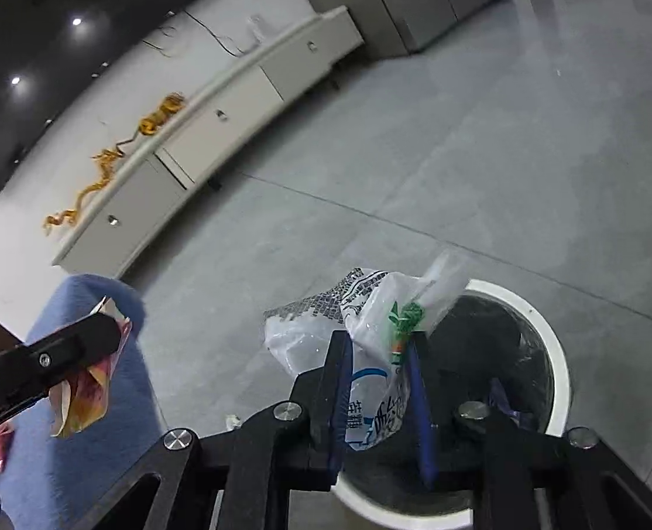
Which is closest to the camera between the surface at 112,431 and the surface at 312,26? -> The surface at 112,431.
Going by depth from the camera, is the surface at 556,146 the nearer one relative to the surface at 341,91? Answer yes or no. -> yes
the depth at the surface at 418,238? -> It's about 78.4cm away.
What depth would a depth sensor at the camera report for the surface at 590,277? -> Maybe 50.0cm.
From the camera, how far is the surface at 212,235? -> 136.7cm from the camera.
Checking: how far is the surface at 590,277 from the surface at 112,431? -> Roughly 71.5cm.
